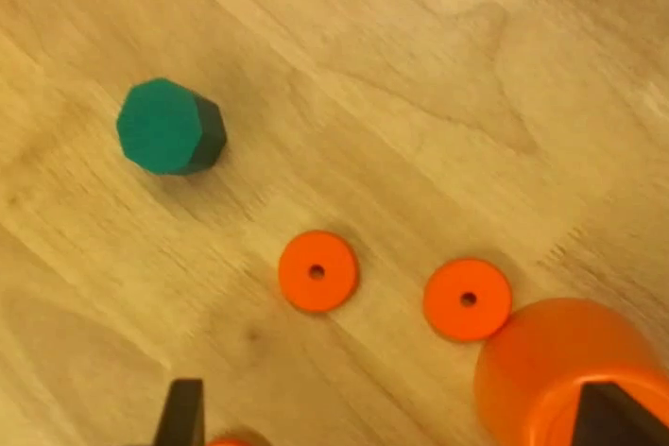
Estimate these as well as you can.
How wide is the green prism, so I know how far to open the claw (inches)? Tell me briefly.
Measured across, the green prism comes to 1.9in.

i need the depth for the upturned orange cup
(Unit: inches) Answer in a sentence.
In this image, the depth of the upturned orange cup is roughly 9.3in.

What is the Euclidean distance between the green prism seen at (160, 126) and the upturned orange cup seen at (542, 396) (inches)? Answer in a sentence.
The direct distance between the green prism and the upturned orange cup works out to 7.2in.

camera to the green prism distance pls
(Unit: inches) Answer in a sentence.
From the viewpoint of this photo, the green prism is 11.5in away.

